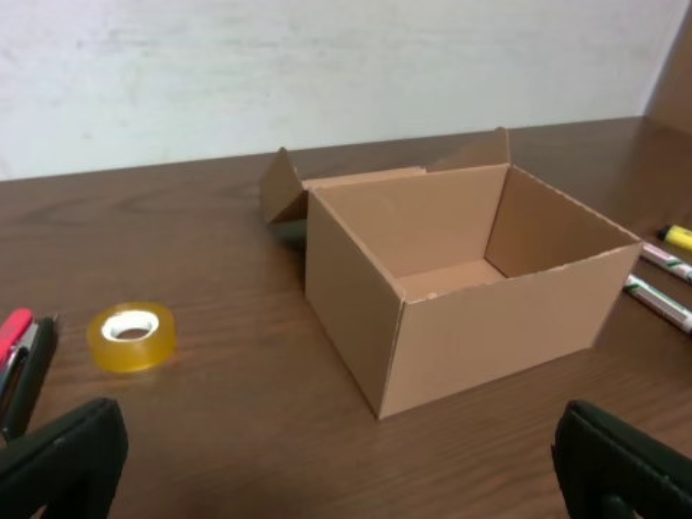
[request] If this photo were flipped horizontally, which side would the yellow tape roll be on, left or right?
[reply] Right.
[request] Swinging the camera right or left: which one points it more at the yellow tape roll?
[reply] Left.
